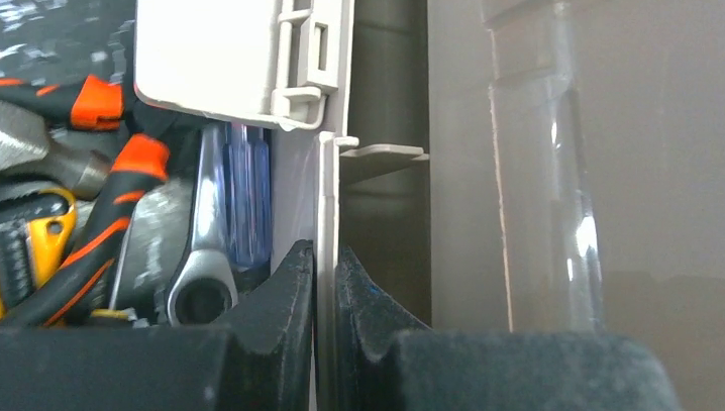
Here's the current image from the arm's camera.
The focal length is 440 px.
**whats closer to the camera the spot at x=244, y=3 or the spot at x=240, y=247**
The spot at x=244, y=3.

**Between the spot at x=244, y=3 and the spot at x=129, y=236, how far is it? Give it in cm. Round it.**
~12 cm.

**Which is farther away in this picture, the spot at x=281, y=316 or the spot at x=22, y=91?**
The spot at x=22, y=91.

